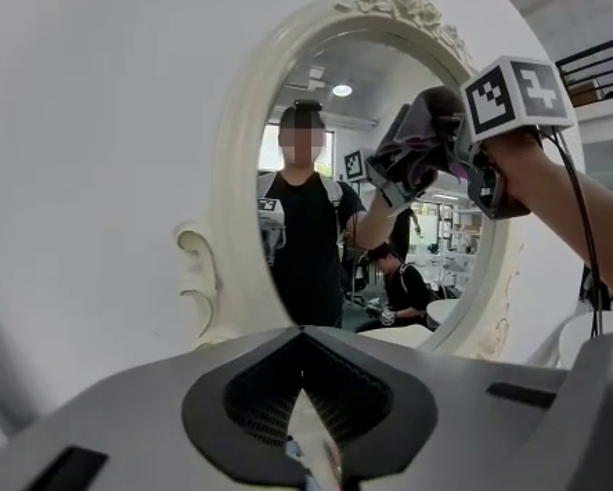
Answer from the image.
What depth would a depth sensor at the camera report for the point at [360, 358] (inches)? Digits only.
3.0
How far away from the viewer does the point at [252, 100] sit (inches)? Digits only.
7.2
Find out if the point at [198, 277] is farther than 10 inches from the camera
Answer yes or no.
No
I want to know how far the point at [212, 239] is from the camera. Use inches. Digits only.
7.7
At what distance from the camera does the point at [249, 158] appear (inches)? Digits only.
7.6
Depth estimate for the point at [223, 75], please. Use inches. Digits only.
6.9
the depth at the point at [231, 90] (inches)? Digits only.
7.0
